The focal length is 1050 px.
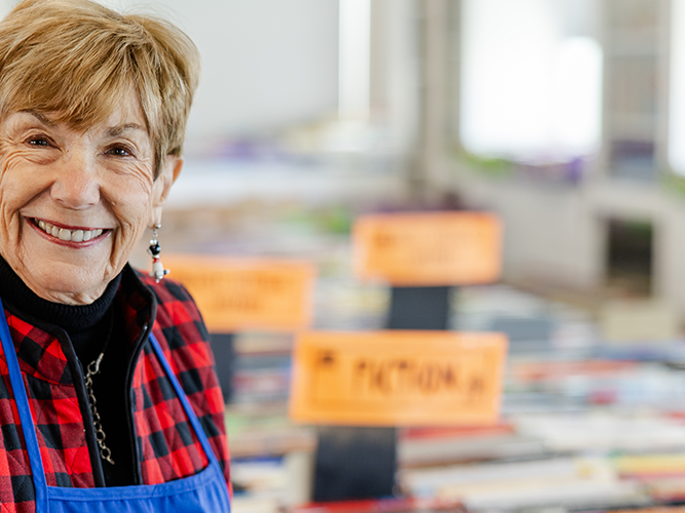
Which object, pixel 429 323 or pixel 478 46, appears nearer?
pixel 429 323

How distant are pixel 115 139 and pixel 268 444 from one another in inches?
51.5

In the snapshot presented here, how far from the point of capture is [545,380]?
2.76 meters

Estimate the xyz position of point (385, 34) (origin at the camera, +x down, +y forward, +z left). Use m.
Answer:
(-1.45, 6.89, -0.28)

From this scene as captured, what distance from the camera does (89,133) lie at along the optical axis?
991 millimetres

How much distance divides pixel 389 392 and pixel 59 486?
0.94m

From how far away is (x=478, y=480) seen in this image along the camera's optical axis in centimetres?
207

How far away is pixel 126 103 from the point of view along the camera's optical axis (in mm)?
1005

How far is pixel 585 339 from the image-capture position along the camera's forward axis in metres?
3.24

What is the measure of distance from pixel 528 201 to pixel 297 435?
3576 millimetres

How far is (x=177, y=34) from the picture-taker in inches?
42.0

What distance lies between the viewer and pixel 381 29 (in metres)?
6.95

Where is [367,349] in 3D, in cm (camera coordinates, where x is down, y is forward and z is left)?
(16, 187, -4)

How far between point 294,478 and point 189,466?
2.46ft

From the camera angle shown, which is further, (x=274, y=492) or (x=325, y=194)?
(x=325, y=194)

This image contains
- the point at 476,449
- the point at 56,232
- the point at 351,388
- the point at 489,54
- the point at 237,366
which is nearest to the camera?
the point at 56,232

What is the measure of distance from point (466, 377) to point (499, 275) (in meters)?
2.98

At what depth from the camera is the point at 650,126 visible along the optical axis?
4.46 m

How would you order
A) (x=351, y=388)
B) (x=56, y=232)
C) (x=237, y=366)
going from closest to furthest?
1. (x=56, y=232)
2. (x=351, y=388)
3. (x=237, y=366)

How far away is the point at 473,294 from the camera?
4.09 m

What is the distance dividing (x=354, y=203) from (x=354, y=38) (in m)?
1.48

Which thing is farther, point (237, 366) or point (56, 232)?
point (237, 366)

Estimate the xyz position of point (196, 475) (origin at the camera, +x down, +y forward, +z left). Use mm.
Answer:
(241, 1151, 160)
